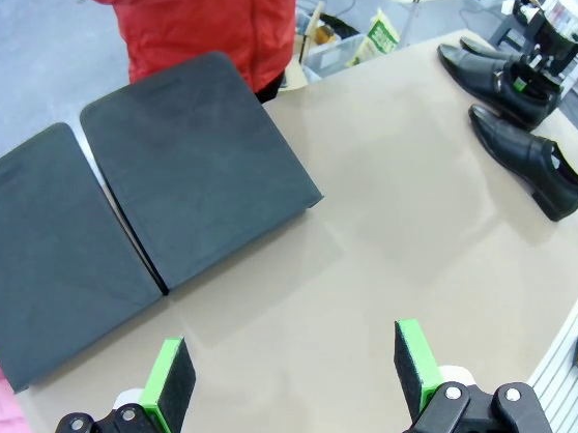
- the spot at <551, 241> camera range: 55.2 centimetres
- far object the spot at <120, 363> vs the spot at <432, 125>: the spot at <432, 125>
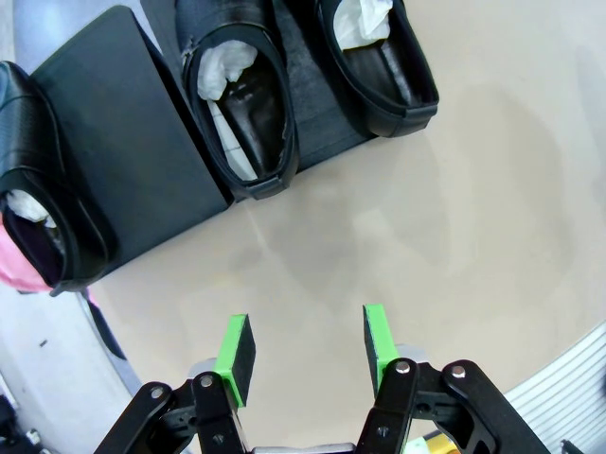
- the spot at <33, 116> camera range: 24.9 centimetres
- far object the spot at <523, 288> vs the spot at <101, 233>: the spot at <523, 288>
